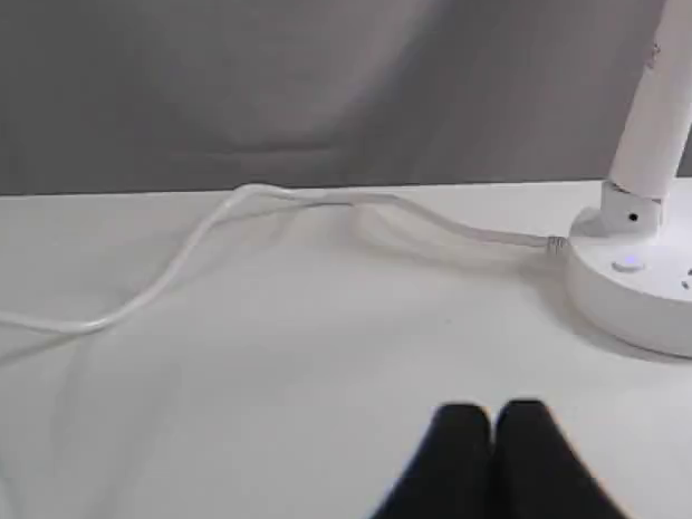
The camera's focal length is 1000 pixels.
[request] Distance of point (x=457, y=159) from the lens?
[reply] 141.3 centimeters
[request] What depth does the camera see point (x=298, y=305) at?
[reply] 56.7 centimeters
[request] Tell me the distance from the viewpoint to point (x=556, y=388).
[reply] 47.4 centimeters
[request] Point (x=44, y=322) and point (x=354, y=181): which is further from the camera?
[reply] point (x=354, y=181)
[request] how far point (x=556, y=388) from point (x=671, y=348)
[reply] 6.5 centimeters
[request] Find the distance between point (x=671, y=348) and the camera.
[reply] 48.8 centimeters
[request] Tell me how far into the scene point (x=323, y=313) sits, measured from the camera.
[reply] 55.7 centimeters
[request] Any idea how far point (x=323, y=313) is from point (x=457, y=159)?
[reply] 88.9 centimeters
